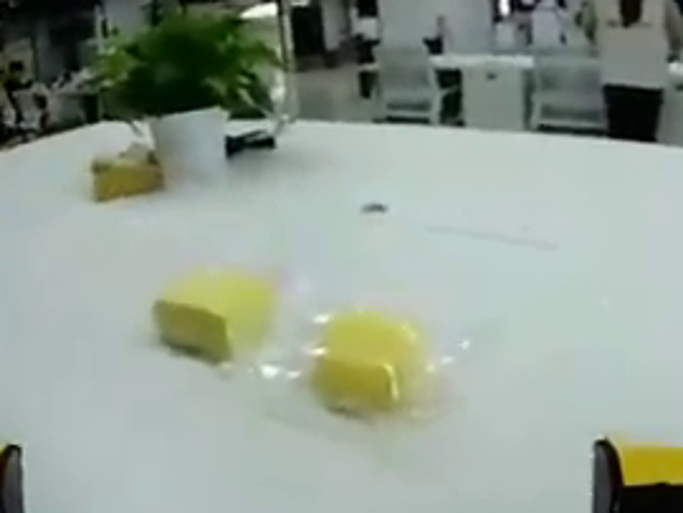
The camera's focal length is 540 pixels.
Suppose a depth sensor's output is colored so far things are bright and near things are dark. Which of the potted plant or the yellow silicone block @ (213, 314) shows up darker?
the yellow silicone block
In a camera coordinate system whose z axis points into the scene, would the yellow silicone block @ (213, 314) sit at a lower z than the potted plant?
yes
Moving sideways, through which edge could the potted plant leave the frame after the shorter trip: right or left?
left
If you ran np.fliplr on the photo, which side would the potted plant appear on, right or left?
right
